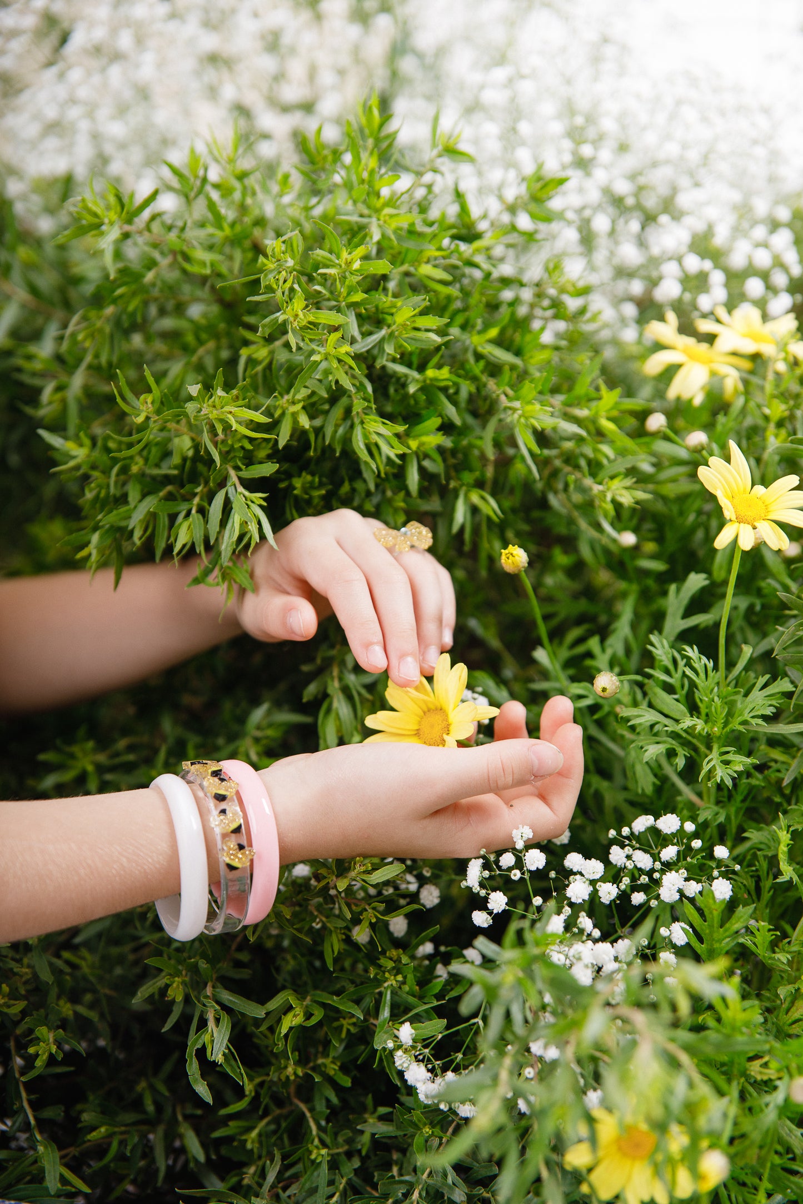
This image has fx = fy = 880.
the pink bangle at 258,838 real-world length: 5.9 cm
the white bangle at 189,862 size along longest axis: 6.2 cm
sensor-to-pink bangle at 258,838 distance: 33.5 cm
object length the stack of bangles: 6.6 cm
